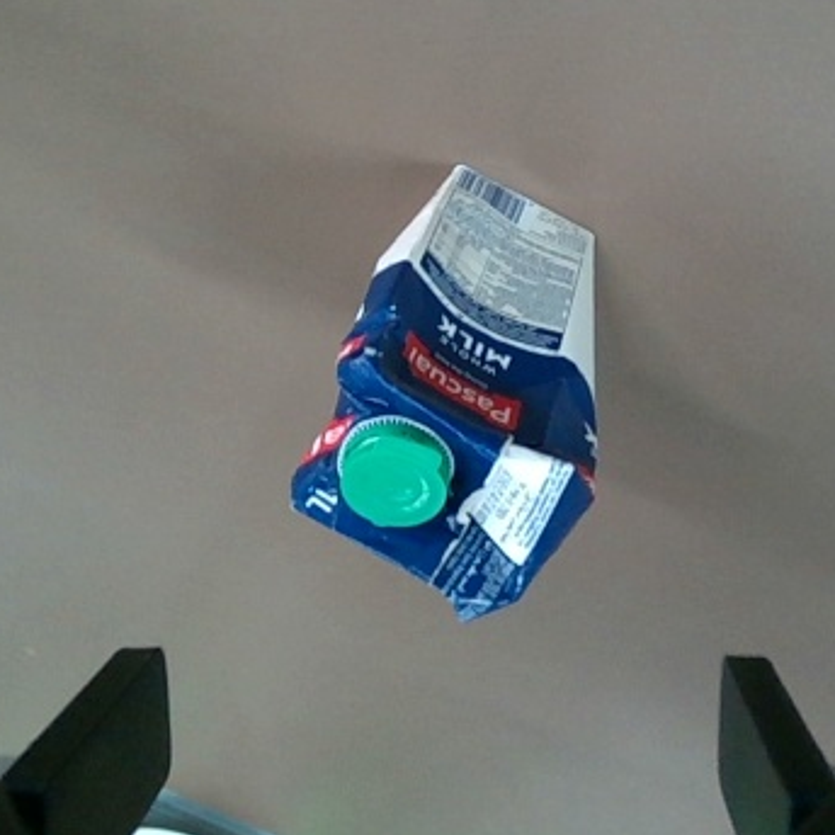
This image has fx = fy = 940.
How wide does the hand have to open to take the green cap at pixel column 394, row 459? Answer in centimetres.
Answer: 3.2 cm
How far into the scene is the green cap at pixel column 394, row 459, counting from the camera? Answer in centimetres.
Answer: 25.9 cm
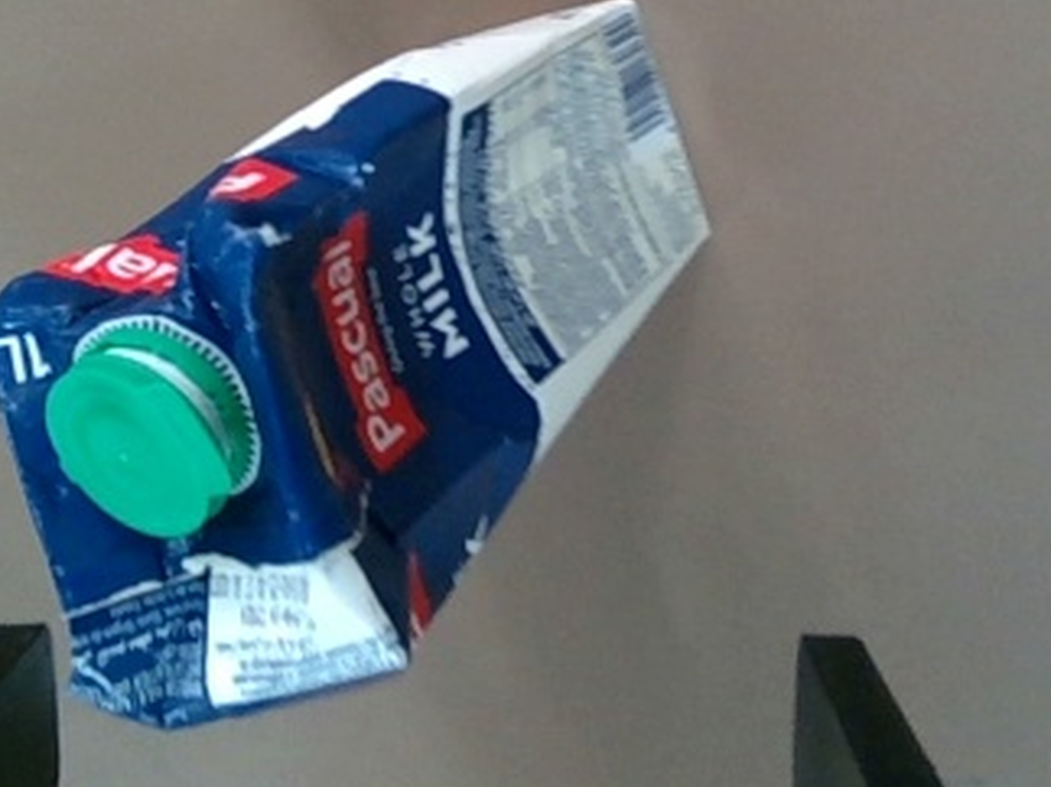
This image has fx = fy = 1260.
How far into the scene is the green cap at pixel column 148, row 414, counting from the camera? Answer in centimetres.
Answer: 18.2 cm
